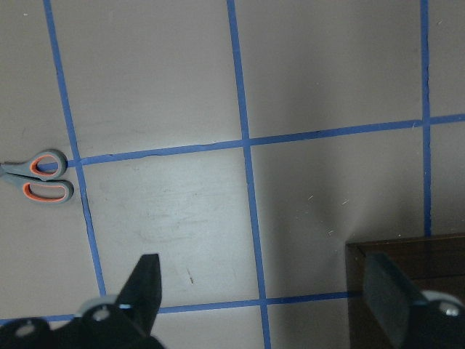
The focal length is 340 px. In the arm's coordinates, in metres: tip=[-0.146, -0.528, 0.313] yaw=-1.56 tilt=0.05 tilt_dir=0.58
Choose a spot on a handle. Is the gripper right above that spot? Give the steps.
Handle: at (27, 169)
Where the gripper would land: (258, 164)
Offset right in the image ≈ -0.318 m
Offset up in the image ≈ -0.001 m
Image right, in the arm's axes = (cos(yaw), sin(yaw)) = (cos(-1.56), sin(-1.56)) = (0.011, -1.000)
Image up, in the arm's axes = (-sin(yaw), cos(yaw)) = (1.000, 0.011)
Move = offset right * image right + offset up * image up = -0.318 * (0.011, -1.000) + (-0.001) * (1.000, 0.011) = (-0.004, 0.318) m
New position = tip + move = (-0.146, -0.528) + (-0.004, 0.318) = (-0.150, -0.210) m
Distance to move = sqrt((-0.004)^2 + 0.318^2) = 0.318 m
Lined up (within 0.02 m)? 0.318 >= 0.02, so no
